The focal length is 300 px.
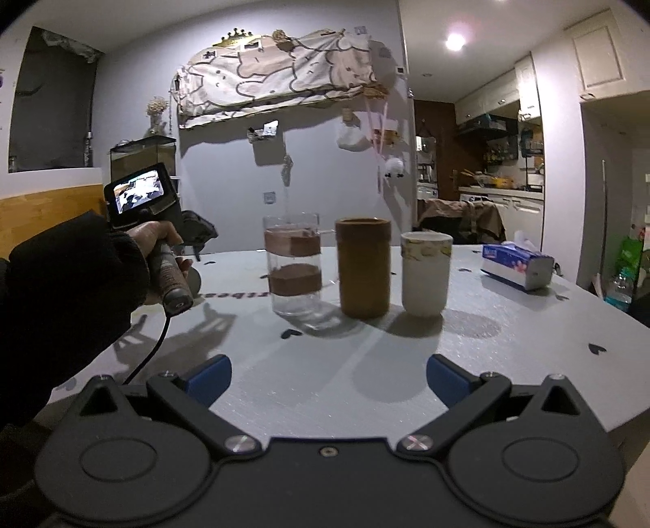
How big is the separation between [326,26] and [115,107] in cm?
122.0

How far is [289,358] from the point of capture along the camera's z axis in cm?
29.4

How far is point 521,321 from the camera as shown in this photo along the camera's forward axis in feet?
1.087

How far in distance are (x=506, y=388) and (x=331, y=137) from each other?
1.346 m

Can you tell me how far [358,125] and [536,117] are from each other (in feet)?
4.642

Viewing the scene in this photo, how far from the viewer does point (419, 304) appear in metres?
0.358

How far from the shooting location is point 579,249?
129.0 cm

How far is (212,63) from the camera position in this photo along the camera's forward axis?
1.103 meters

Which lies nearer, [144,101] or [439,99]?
[144,101]

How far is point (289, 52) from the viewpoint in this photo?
1091 millimetres

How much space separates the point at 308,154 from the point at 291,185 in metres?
0.165

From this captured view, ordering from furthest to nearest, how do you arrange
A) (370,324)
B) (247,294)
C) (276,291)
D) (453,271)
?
(453,271) → (247,294) → (276,291) → (370,324)

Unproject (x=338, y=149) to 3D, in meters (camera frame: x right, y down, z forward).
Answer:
(0.030, -0.591, 1.256)

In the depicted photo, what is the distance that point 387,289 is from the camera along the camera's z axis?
376 millimetres

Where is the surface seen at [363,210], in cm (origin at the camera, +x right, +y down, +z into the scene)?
(14.4, -32.3, 133.8)

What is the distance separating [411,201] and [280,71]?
0.861 m

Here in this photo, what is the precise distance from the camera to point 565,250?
1.435 m

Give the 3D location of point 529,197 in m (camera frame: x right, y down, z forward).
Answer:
(1.436, -0.618, 1.795)

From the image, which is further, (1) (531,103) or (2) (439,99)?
(2) (439,99)

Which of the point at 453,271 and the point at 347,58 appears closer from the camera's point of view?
the point at 453,271

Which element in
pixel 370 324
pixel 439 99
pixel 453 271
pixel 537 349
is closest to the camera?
pixel 537 349

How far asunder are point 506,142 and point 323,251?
2.977m

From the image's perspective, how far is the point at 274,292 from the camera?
15.38 inches
